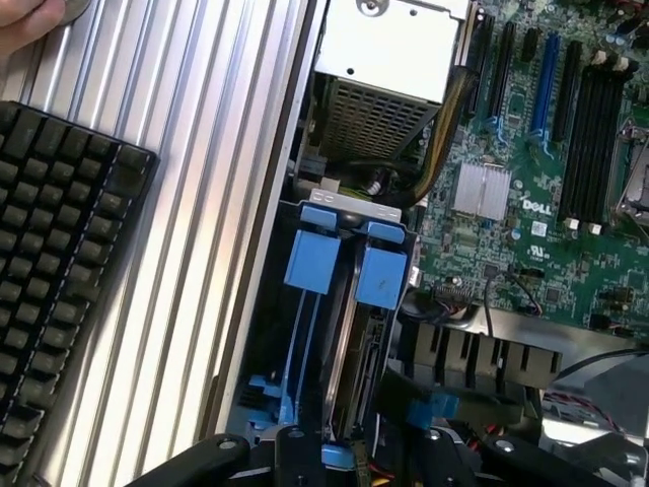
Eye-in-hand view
Q1. Estimate the camera's range to the black keyboard at (62, 274).
Options: 29.5 centimetres | 17.6 centimetres
A1. 29.5 centimetres

Q2. Can you tell me whether the spot at pixel (129, 180) or the disk at (353, 341) is closer to the camera?
Options: the disk at (353, 341) | the spot at pixel (129, 180)
A2. the disk at (353, 341)

Q3. Depth order question: does the spot at pixel (272, 152) come after the spot at pixel (154, 451) going away from the camera?
Options: Yes | No
A3. No

